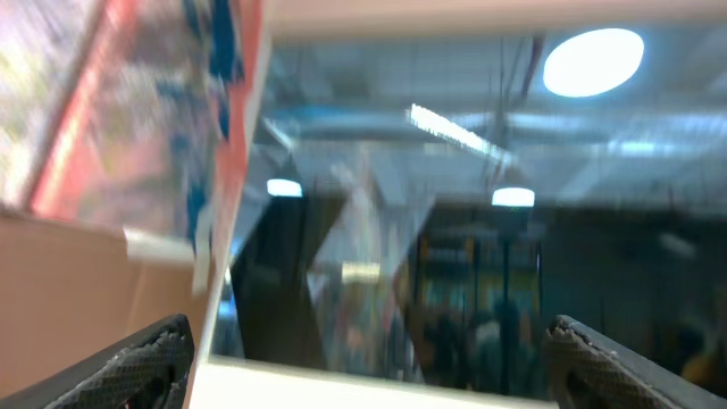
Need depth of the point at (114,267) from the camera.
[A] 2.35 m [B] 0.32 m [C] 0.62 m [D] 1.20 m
[C]
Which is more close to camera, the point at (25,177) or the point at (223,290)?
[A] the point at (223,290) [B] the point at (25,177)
[B]
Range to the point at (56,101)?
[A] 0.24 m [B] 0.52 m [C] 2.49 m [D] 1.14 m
[B]
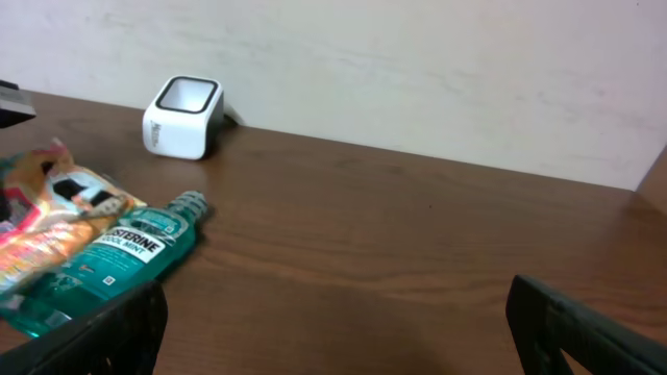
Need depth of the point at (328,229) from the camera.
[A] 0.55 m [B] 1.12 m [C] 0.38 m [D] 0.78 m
[C]
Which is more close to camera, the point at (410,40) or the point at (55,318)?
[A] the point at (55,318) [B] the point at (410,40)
[A]
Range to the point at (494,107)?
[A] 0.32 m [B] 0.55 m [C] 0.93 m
[B]
